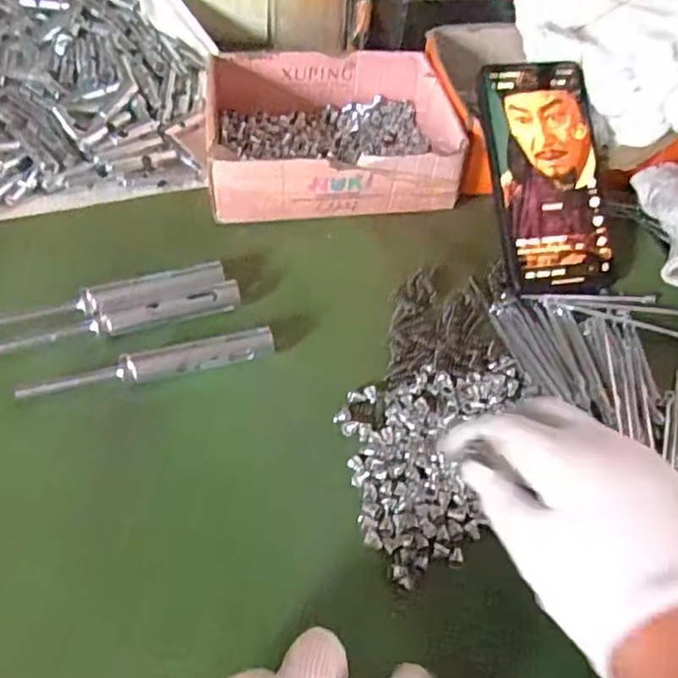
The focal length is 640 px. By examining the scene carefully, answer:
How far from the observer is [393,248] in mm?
441

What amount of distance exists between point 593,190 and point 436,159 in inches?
4.29

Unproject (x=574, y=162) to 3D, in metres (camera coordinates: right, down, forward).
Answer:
(0.159, -0.119, 0.429)

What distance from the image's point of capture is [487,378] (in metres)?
0.382

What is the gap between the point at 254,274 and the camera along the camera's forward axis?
0.423 m

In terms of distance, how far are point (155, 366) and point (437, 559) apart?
188 millimetres

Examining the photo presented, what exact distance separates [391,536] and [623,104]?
32.7 cm

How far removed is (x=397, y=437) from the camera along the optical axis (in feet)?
1.169

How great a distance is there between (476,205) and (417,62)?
134mm

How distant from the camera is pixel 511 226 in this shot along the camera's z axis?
42.3cm

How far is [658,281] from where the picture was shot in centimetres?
42.9

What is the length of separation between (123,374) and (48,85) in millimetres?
293

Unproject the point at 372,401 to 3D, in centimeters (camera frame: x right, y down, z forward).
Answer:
(1.9, 3.6, 37.0)

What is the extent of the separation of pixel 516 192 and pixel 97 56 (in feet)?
1.197

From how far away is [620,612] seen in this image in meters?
0.234

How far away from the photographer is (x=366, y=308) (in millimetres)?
410

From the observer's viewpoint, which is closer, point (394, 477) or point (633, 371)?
point (394, 477)

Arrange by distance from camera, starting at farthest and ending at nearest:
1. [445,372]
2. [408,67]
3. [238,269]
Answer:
[408,67] > [238,269] > [445,372]

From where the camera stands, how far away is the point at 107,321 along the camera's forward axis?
37.8 centimetres

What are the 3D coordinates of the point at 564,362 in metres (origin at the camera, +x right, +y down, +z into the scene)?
(0.139, 0.014, 0.392)

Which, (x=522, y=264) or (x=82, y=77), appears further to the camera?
(x=82, y=77)

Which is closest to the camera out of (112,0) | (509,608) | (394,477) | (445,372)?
(509,608)

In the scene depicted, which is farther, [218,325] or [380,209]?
[380,209]
